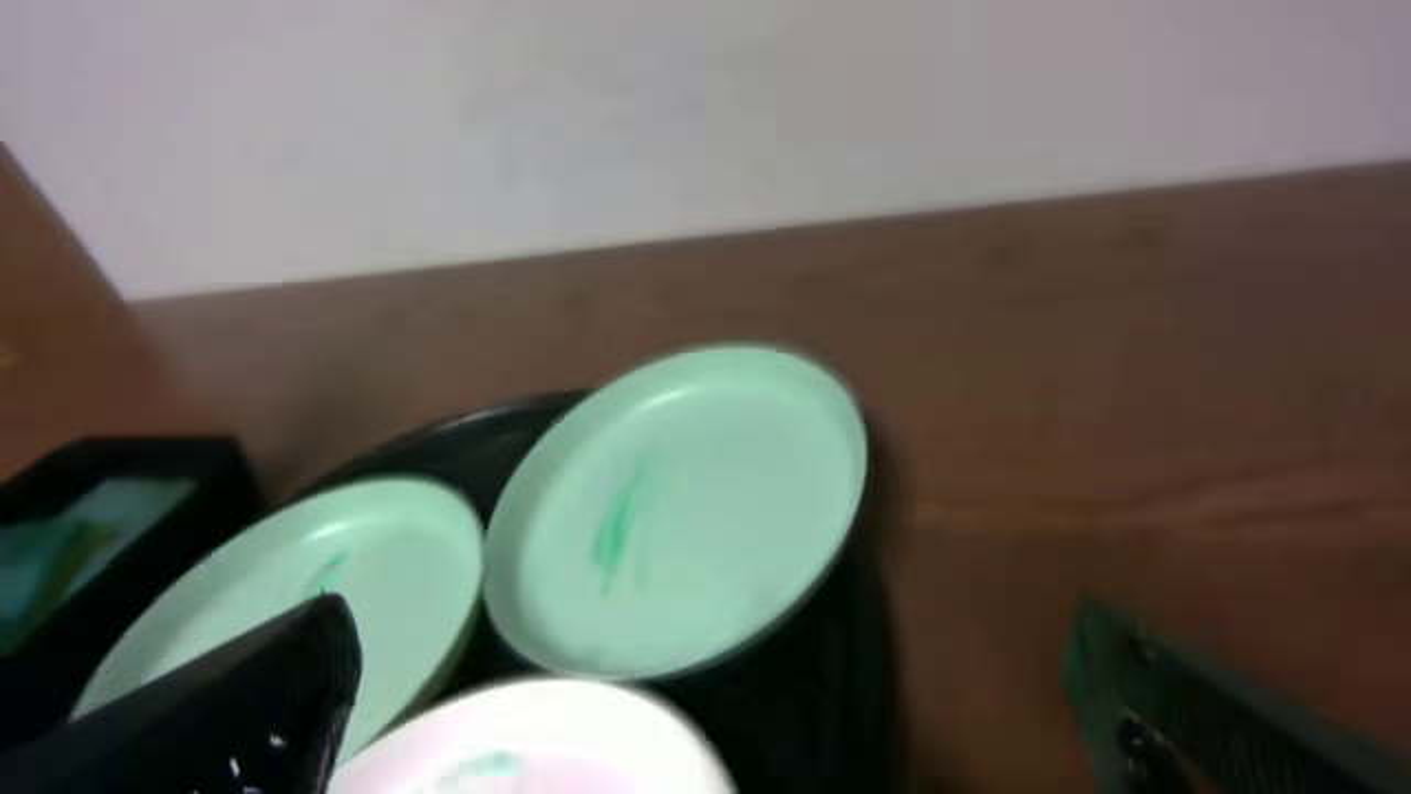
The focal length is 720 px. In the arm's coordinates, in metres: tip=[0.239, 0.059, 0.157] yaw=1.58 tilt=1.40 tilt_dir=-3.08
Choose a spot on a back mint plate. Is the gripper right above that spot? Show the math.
Back mint plate: at (673, 508)
Where the gripper would land: below the picture
Error right in the picture ≈ -0.052 m
Error up in the picture ≈ 0.183 m
Picture right, in the arm's axes = (cos(yaw), sin(yaw)) = (cos(1.58), sin(1.58)) = (-0.009, 1.000)
Picture up, in the arm's axes = (-sin(yaw), cos(yaw)) = (-1.000, -0.009)
Move = error right · picture right + error up · picture up = -0.052 · (-0.009, 1.000) + 0.183 · (-1.000, -0.009) = (-0.183, -0.054) m
Target = tip + move = (0.239, 0.059) + (-0.183, -0.054) = (0.056, 0.005) m
Distance to move = √((-0.183)² + (-0.054)²) = 0.191 m
Lined up (within 0.02 m)? 0.191 ≥ 0.02, so no
